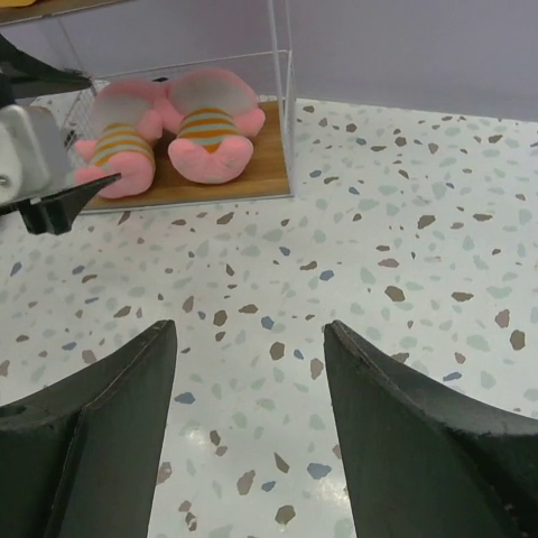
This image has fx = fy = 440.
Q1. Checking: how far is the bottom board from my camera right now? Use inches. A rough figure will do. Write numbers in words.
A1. twenty-one inches

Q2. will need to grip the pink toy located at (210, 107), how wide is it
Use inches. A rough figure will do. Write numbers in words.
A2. four inches

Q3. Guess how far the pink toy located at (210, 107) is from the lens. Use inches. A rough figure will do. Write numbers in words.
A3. twenty-one inches

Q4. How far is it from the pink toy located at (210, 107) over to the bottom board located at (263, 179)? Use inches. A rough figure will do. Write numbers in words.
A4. four inches

